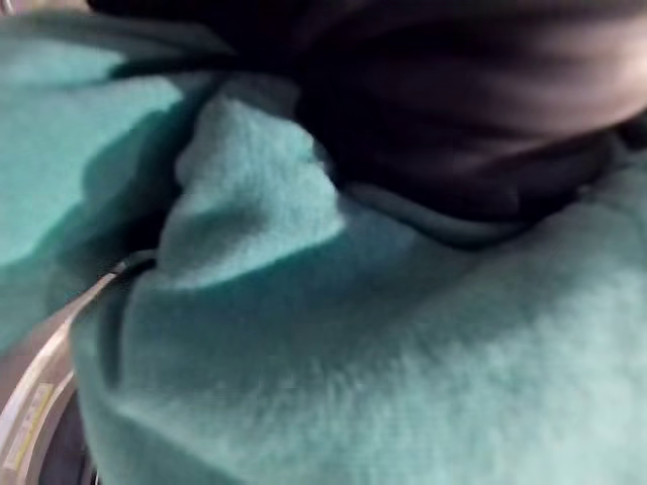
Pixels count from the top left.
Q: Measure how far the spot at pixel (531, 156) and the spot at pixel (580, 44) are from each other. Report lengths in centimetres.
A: 2.1
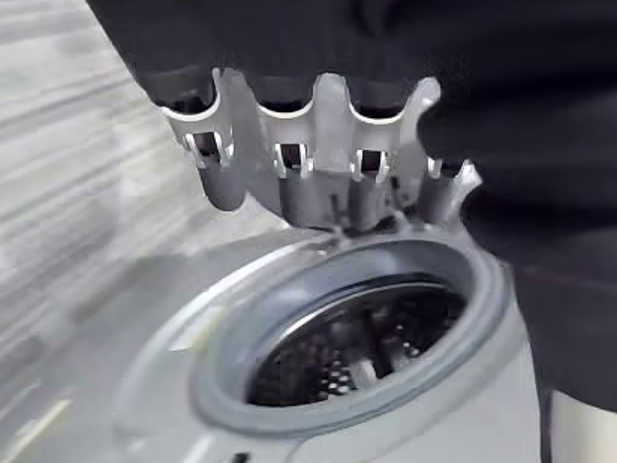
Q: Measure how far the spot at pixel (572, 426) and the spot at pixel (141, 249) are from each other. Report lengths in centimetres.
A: 77.3
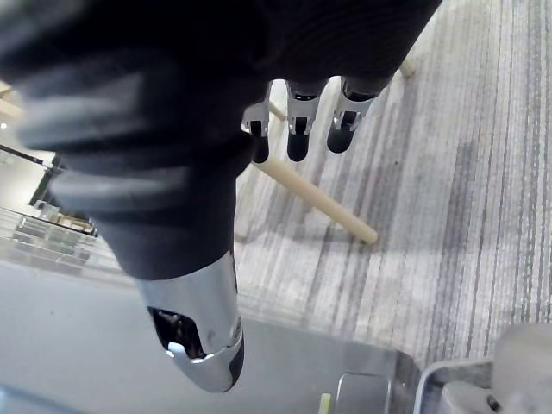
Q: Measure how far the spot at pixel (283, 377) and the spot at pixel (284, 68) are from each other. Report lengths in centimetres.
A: 23.6
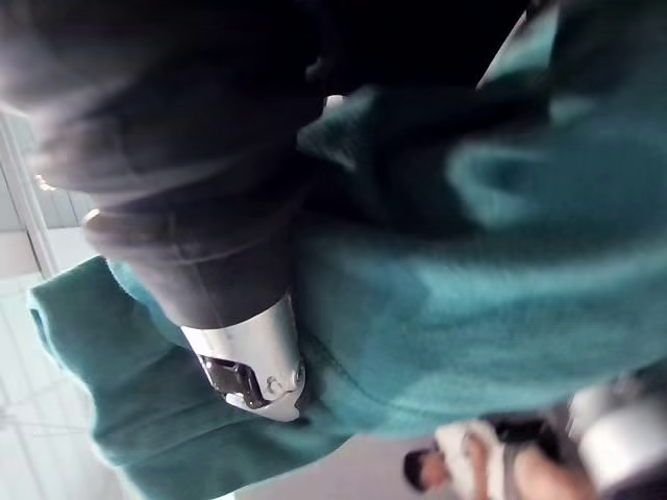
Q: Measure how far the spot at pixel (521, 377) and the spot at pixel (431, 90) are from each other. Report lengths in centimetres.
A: 6.9
